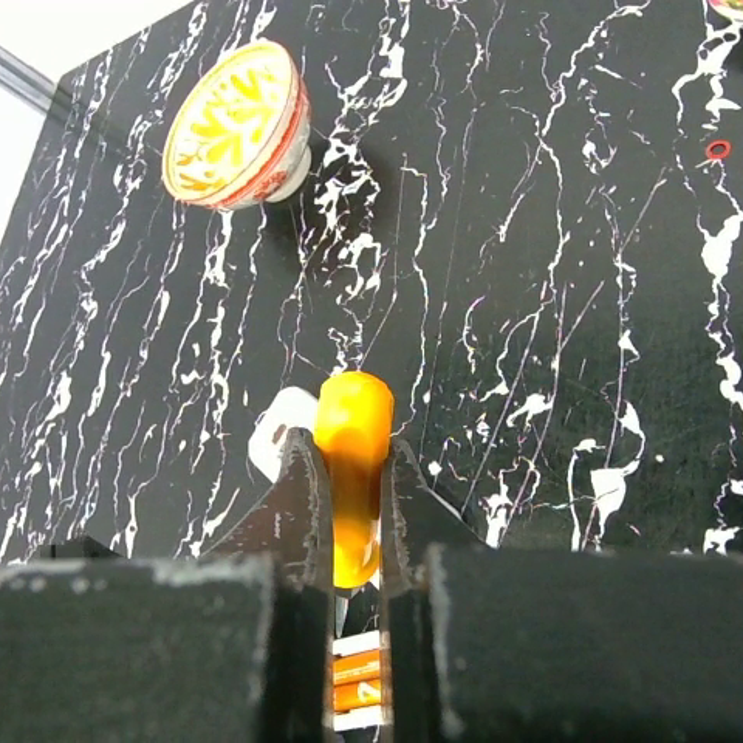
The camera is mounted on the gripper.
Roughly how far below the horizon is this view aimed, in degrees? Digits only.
51
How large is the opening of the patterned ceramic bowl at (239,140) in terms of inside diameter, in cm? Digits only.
11
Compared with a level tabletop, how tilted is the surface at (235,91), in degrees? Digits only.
65
